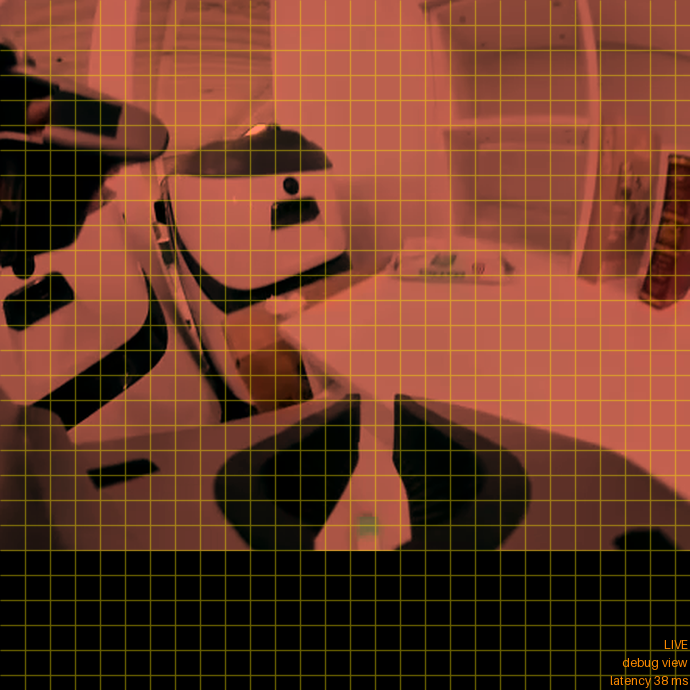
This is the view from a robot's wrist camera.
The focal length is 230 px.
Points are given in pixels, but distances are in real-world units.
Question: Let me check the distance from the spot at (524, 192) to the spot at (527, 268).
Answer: 29.2 centimetres

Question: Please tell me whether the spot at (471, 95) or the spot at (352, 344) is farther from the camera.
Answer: The spot at (471, 95)

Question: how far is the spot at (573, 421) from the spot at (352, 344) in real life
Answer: 22.1 centimetres

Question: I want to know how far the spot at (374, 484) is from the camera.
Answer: 26.4 centimetres

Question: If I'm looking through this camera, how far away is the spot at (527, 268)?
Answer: 34.6 centimetres

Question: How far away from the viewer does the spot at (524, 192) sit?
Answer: 49.2 centimetres

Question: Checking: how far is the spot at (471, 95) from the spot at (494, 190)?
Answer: 26.1 centimetres

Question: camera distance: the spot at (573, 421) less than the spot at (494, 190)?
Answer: Yes

